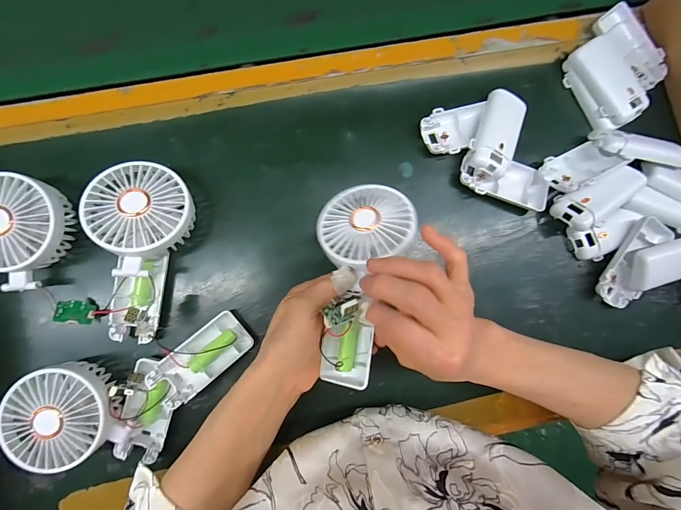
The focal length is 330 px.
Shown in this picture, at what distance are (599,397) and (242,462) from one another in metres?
0.28

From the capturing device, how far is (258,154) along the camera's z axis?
348mm

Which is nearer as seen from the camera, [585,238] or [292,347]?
[292,347]

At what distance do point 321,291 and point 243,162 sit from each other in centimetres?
17.5

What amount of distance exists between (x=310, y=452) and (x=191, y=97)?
0.35 meters

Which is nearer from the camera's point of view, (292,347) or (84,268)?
(292,347)

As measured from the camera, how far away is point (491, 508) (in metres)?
0.22

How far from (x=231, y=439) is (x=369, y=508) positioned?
11.0cm

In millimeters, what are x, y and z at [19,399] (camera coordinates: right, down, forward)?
(-276, 124, 285)

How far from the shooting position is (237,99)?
345 mm

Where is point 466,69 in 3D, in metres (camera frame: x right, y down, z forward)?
(0.138, -0.204, 0.364)

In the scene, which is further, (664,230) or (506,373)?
(664,230)

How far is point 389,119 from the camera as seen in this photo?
35.3 cm

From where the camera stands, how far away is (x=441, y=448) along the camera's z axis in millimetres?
281

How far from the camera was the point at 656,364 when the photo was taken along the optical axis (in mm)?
285

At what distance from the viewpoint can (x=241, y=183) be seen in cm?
34.7

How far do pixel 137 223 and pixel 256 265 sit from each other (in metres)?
0.11

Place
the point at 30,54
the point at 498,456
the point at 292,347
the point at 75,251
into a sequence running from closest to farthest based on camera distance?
the point at 292,347 → the point at 498,456 → the point at 75,251 → the point at 30,54

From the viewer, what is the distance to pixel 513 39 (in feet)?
1.22

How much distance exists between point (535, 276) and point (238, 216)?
0.33m

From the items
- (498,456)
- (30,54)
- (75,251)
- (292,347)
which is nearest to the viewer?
(292,347)

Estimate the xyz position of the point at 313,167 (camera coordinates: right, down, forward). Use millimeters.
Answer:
(-29, -94, 353)

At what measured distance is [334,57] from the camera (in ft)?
1.17
